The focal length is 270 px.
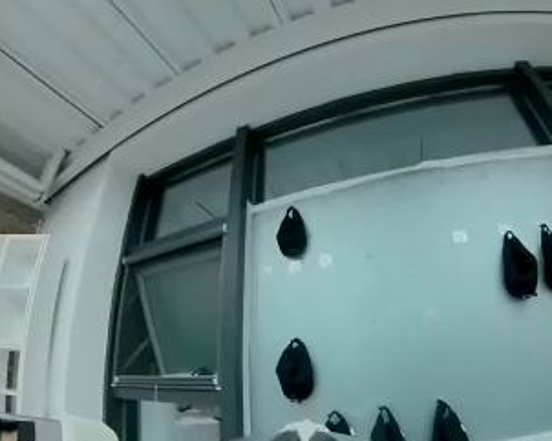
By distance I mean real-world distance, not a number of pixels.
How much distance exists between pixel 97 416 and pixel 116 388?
0.646 feet

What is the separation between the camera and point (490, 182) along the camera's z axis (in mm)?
1031

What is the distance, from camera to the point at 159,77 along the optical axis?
1.756 m

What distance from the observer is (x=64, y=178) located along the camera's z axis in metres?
2.159

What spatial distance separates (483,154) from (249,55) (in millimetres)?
1320

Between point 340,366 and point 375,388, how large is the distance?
160mm

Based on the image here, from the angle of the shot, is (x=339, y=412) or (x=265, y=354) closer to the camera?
(x=339, y=412)

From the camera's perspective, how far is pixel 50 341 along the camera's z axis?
1.311 meters

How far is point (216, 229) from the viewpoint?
1455 mm

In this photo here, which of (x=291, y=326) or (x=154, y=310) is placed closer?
(x=291, y=326)

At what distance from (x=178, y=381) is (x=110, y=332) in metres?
0.648

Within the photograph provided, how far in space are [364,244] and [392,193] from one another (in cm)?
28.0

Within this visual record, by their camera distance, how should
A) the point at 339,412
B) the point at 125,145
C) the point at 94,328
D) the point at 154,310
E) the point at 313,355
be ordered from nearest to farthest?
the point at 339,412, the point at 313,355, the point at 94,328, the point at 154,310, the point at 125,145

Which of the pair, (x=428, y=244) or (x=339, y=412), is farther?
(x=428, y=244)

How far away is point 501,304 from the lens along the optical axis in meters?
0.788

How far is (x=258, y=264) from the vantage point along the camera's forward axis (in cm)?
135.0

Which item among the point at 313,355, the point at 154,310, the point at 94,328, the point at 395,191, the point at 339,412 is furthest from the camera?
the point at 154,310

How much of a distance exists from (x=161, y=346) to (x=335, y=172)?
148.6 centimetres

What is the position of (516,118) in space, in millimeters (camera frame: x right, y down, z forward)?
(1258, -633, 1199)

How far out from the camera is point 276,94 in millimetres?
1585

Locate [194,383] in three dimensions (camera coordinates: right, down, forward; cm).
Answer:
(-38.8, 71.6, 108.7)

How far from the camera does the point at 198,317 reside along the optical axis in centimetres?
148.9

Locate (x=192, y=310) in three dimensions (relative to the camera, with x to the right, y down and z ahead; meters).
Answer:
(-0.495, 0.504, 1.526)
